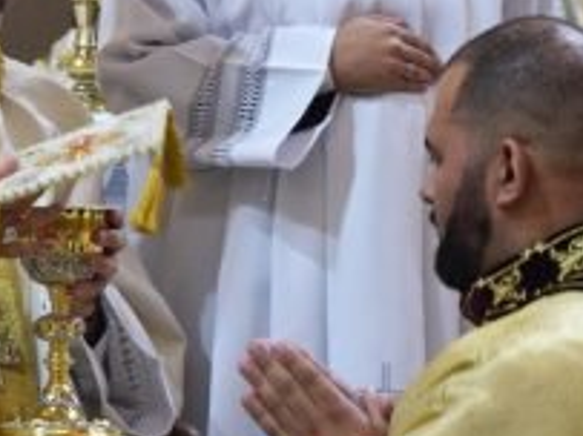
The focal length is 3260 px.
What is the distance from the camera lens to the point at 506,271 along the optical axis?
3082 mm

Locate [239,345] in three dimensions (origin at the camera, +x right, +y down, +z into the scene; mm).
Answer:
(-75, 186, 4754)

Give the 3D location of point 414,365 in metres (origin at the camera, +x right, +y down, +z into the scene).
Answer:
(0.18, 0.21, 4.69)

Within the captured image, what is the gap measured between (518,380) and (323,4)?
1876 mm

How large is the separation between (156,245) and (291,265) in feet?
0.83

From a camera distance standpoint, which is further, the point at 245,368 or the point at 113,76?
the point at 113,76

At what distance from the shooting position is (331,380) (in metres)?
3.18

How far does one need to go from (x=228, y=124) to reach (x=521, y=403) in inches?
70.4

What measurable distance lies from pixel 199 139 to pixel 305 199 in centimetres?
18

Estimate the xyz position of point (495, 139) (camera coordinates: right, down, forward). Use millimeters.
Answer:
(192, -74, 3068)

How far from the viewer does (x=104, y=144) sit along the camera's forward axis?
417 centimetres

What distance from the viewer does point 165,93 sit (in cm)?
473

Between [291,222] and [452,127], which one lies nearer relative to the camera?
[452,127]

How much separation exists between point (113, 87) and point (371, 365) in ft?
1.87

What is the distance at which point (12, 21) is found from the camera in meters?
9.72

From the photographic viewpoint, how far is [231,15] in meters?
4.80

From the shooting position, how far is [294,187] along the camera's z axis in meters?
4.75

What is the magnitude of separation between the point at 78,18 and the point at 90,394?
2.36 feet

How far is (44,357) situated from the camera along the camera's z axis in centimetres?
459

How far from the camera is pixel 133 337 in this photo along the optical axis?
4556 mm

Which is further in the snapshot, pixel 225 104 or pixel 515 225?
pixel 225 104
